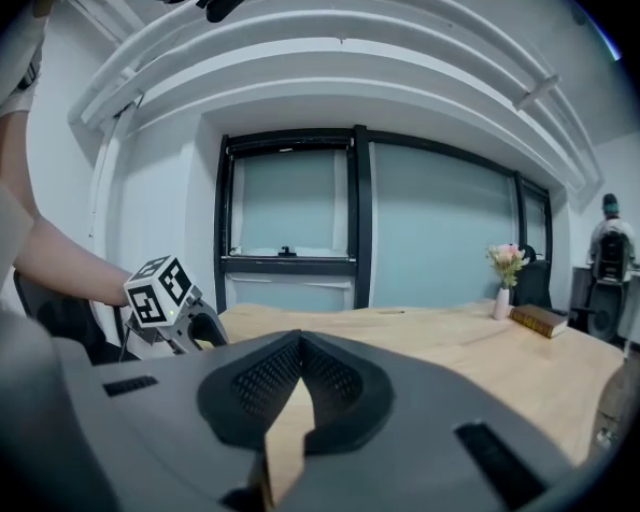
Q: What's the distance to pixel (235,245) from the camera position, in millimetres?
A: 987 mm
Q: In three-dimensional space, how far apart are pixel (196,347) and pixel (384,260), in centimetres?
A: 100.6 cm
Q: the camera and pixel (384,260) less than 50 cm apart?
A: No
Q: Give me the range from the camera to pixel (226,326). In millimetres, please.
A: 473 mm
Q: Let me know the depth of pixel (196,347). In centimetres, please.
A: 19.1 cm
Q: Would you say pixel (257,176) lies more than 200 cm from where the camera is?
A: No
